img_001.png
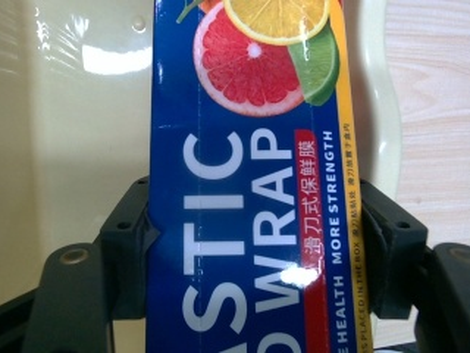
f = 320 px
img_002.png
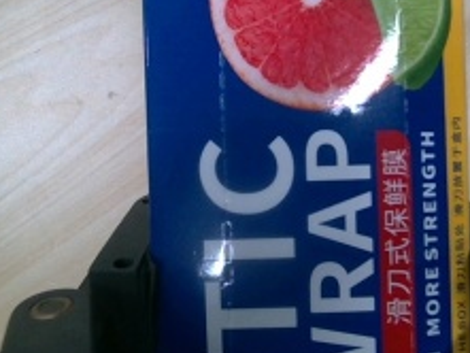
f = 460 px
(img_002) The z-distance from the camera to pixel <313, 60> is 7.9 centimetres.
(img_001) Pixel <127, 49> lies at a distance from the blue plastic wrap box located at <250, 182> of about 17.6 centimetres.
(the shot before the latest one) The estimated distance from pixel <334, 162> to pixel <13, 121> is 18.5 centimetres.
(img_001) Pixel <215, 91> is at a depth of 8.2 centimetres.
